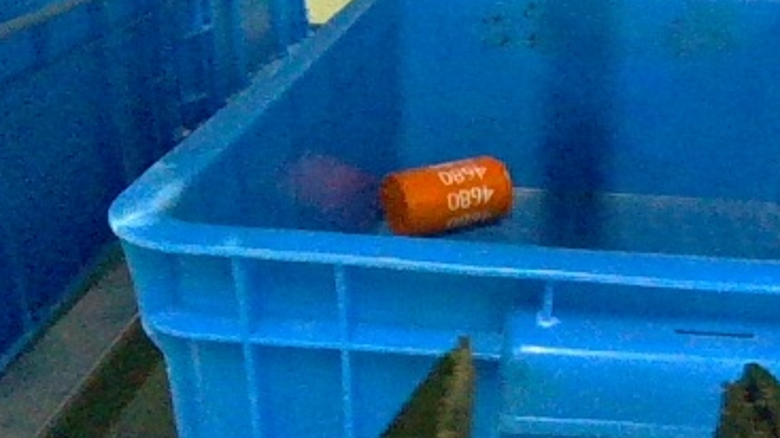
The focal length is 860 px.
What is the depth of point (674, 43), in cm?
60.2
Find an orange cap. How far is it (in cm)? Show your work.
Position in the image: (447, 194)
Endpoints: (383, 209), (510, 185)
Span in the image = sqrt((510 - 383)**2 + (209 - 185)**2) = 129 px
True span ~ 8.8 cm
Distance = focal length * true span / span in the image = 860 * 8.8 / 129 = 58.7 cm
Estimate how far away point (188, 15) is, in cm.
71.2
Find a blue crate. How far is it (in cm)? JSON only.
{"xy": [649, 290], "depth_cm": 20.7}
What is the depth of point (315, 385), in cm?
23.2
